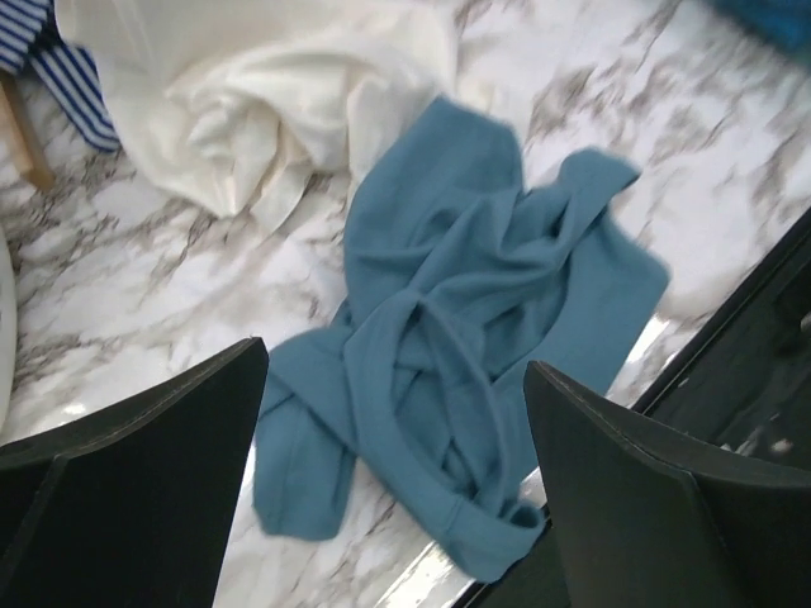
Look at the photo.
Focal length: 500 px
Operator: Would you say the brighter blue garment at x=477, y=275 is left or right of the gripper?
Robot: right
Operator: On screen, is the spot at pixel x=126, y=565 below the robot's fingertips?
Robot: yes
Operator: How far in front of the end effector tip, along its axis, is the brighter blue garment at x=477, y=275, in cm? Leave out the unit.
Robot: 13.6
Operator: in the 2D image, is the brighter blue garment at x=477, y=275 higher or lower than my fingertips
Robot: higher
